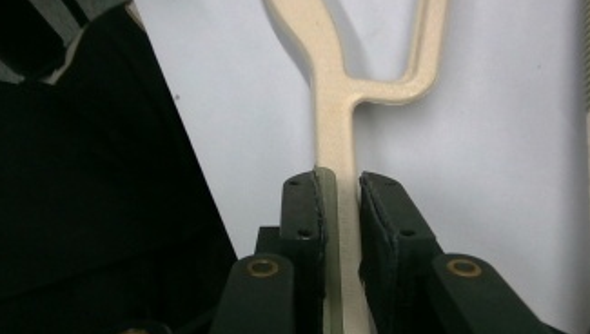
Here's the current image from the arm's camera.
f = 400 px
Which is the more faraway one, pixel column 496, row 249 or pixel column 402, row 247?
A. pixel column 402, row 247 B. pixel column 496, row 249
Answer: B
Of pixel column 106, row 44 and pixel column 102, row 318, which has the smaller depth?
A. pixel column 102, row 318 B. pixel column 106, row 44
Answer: A
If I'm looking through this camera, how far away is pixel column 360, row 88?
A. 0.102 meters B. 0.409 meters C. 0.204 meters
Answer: A
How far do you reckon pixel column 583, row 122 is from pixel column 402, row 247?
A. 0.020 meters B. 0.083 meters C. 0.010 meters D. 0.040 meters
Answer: B
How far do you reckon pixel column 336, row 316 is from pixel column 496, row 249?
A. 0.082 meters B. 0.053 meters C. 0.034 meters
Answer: B
